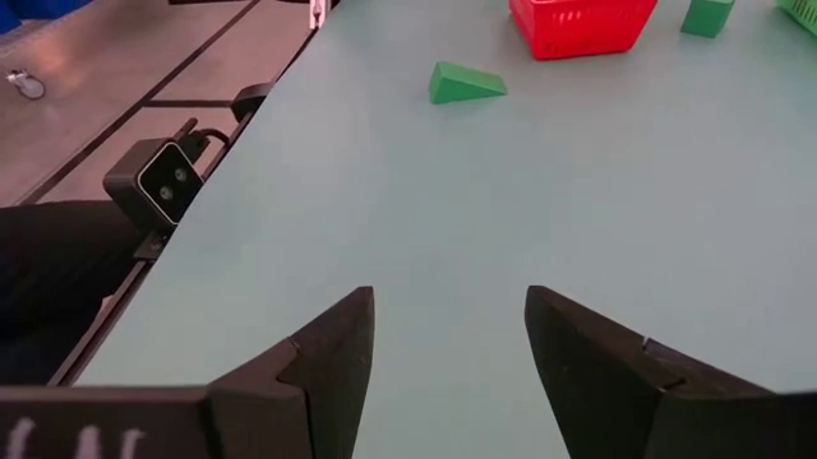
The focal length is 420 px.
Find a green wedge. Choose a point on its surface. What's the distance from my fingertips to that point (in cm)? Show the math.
Where the fingertips would meet: at (451, 301), depth ≈ 10.9 cm
Green wedge: at (466, 83), depth ≈ 33.7 cm
Forward = object depth − fingertip depth = 33.7 − 10.9 = 22.8 cm
Right of the fingertips ≈ 3.5 cm
Down from the fingertips ≈ -13.9 cm
Total distance = √(forward² + right² + down²) = √(22.8² + 3.5² + (-13.9)²) = 26.9 cm
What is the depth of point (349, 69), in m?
0.403
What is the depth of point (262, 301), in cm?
23.1
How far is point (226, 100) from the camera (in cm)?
208.7
